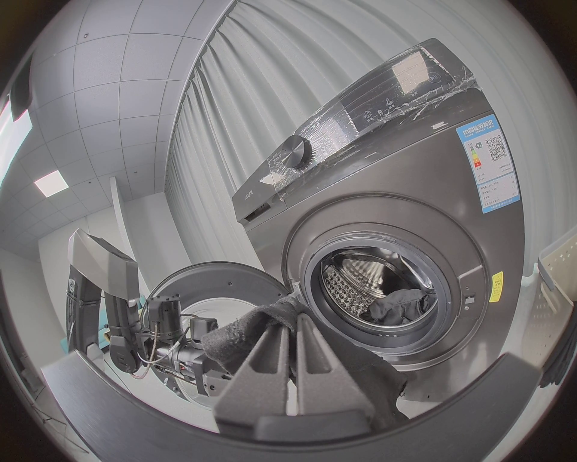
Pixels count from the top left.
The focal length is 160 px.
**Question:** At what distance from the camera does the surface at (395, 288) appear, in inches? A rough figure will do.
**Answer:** ~20 in.

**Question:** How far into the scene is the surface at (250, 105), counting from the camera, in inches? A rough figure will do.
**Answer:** ~37 in.

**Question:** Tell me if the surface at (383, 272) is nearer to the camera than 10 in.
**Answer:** No.

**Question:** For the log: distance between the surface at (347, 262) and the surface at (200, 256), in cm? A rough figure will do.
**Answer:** ~297 cm.

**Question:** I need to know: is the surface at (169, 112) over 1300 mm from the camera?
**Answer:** Yes.

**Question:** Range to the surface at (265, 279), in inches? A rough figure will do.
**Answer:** ~15 in.

